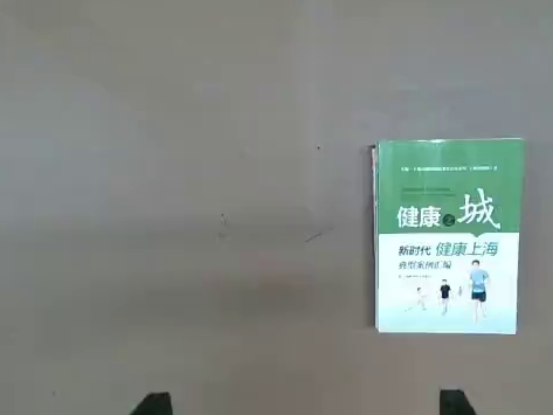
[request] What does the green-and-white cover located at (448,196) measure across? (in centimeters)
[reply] Roughly 17.3 centimeters.
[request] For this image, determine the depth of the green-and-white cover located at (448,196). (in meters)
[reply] Approximately 0.548 meters.
